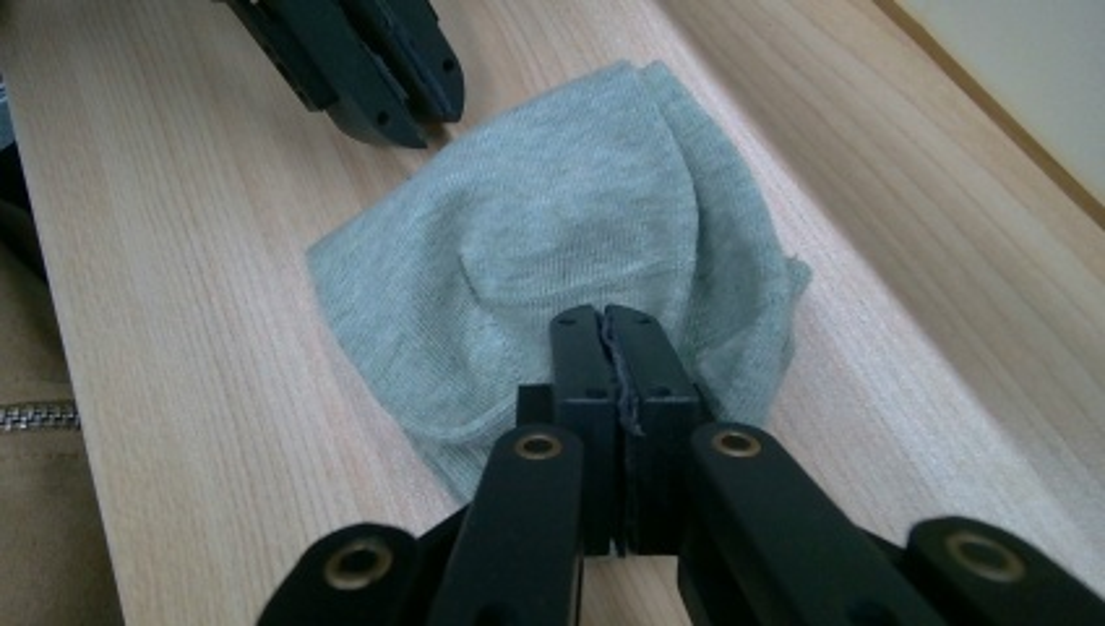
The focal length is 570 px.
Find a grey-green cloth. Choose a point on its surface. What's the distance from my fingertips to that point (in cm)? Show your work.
Where the fingertips would meet: at (596, 345), depth: about 11.2 cm
Grey-green cloth: at (587, 204), depth: about 9.5 cm
Forward = object depth - fingertip depth = 9.5 - 11.2 = -1.7 cm
Right of the fingertips: about -0.3 cm
Down from the fingertips: about -2.5 cm
Straight-line distance = sqrt(forward^2 + right^2 + down^2) = sqrt((-1.7)^2 + (-0.3)^2 + (-2.5)^2) = 3.0 cm
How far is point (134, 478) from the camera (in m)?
0.13
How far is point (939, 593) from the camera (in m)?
0.05
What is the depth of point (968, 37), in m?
0.12
